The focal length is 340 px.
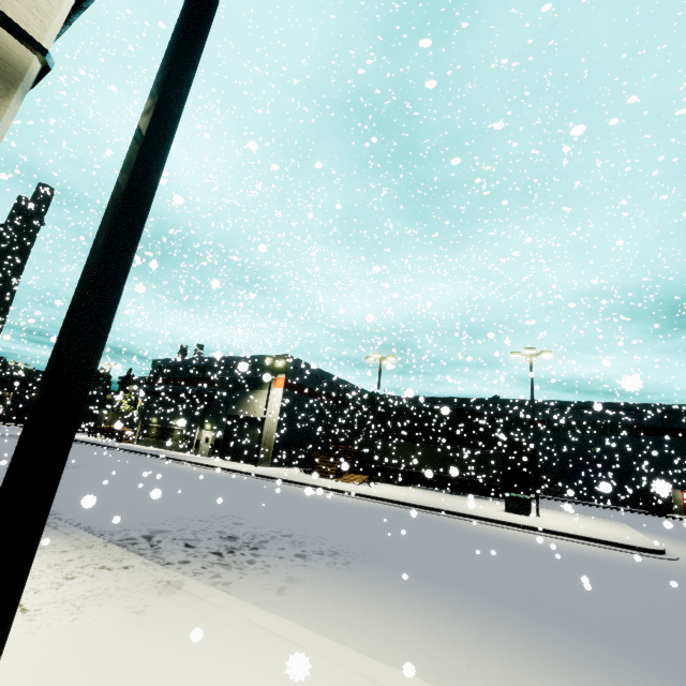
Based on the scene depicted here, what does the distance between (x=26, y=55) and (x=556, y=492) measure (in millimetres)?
48492

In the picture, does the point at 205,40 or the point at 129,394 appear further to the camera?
the point at 129,394

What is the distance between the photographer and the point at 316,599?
6.37 m

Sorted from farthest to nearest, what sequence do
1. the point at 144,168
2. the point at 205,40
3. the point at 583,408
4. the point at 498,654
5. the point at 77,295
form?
the point at 583,408 → the point at 498,654 → the point at 205,40 → the point at 144,168 → the point at 77,295

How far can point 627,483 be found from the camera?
36094mm

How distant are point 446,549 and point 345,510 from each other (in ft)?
19.1

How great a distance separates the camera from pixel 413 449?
1287 inches

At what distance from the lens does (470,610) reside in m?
6.71

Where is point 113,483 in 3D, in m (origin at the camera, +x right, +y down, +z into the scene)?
(-10.38, 6.37, 15.49)

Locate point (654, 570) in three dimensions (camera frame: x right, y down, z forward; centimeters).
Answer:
(1057, 774, 1165)

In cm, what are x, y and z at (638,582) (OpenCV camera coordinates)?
(863, 700, 1002)

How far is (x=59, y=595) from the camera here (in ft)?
16.0

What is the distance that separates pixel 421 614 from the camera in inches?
246

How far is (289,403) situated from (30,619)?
31.0m

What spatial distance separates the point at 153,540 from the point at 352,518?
26.5 feet

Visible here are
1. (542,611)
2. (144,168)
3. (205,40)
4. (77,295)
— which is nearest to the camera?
(77,295)

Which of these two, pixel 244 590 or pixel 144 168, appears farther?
pixel 244 590

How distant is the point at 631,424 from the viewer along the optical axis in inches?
1476

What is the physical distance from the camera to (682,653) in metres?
6.01

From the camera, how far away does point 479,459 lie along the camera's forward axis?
97.5 ft

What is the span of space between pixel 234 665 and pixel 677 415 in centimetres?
4854

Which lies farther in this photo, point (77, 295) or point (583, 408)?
point (583, 408)

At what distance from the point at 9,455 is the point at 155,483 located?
11752 mm
